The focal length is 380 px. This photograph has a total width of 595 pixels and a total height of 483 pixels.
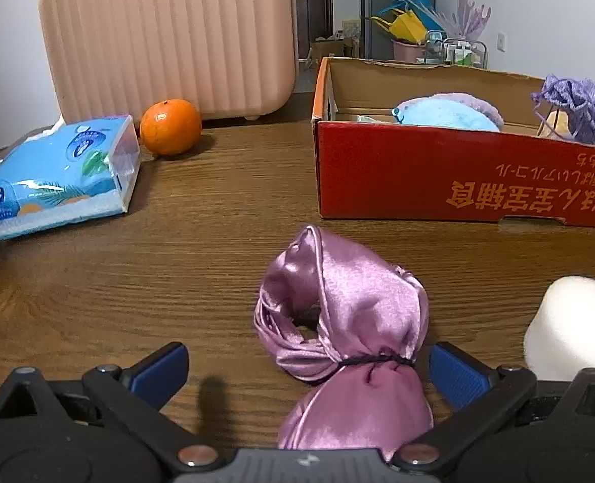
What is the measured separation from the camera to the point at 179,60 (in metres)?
0.364

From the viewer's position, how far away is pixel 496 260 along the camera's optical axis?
21.5 cm

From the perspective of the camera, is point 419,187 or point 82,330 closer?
point 82,330

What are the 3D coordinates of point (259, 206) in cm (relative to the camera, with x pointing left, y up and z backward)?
(2.8, 2.6, -27.6)

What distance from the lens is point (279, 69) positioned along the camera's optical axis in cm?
37.8

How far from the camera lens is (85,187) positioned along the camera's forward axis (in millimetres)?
252

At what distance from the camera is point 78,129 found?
0.916 ft

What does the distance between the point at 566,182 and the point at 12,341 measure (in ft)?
1.254

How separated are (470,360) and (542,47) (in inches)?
61.72

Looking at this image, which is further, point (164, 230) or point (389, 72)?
point (389, 72)

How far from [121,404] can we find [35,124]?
3512 millimetres

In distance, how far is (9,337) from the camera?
0.600ft

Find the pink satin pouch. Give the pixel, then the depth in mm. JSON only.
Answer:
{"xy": [348, 334], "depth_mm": 129}

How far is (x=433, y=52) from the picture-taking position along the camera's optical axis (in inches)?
71.04

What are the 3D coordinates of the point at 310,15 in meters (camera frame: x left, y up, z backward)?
(-0.133, 2.703, -3.945)

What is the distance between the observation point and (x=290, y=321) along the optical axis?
6.44 inches

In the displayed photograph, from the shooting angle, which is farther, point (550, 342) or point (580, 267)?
point (580, 267)

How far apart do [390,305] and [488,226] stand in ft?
0.510
